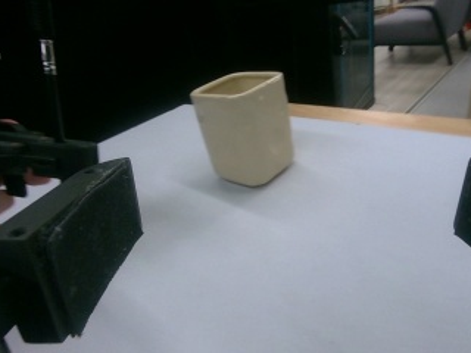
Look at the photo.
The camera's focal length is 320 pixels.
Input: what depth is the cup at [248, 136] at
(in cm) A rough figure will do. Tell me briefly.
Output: In camera coordinates, the cup at [248, 136] has a depth of 32 cm.
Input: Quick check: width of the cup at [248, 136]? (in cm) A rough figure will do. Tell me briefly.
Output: A grasp on the cup at [248, 136] requires a jaw opening of about 10 cm.
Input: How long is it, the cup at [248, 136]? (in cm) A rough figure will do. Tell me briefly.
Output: At its longest, the cup at [248, 136] measures roughly 13 cm.
